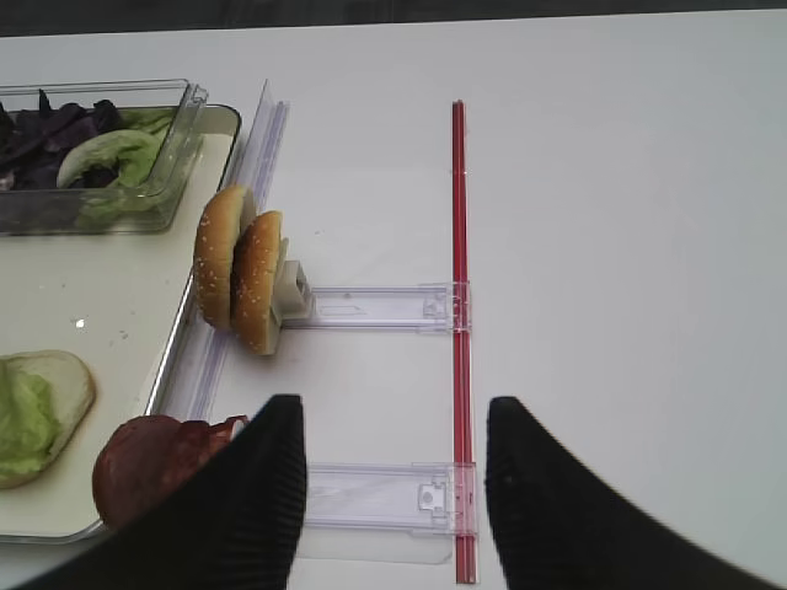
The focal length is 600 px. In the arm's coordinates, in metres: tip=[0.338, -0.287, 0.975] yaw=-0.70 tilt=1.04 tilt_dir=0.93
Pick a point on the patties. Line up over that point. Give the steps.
Patties: pixel (153, 461)
Going straight down, the gripper lands: below the image
Error right in the image ~ -0.137 m
Error up in the image ~ 0.064 m
Image right, in the arm's axes = (cos(yaw), sin(yaw)) = (cos(-0.70), sin(-0.70)) = (0.765, -0.644)
Image up, in the arm's axes = (-sin(yaw), cos(yaw)) = (0.644, 0.765)
Move = error right * image right + error up * image up = -0.137 * (0.765, -0.644) + 0.064 * (0.644, 0.765) = (-0.064, 0.137) m
Goal = tip + move = (0.338, -0.287) + (-0.064, 0.137) = (0.274, -0.150) m
Length of the move = sqrt((-0.064)**2 + 0.137**2) = 0.151 m
Lined up already (within 0.02 m)? 0.151 >= 0.02, so no
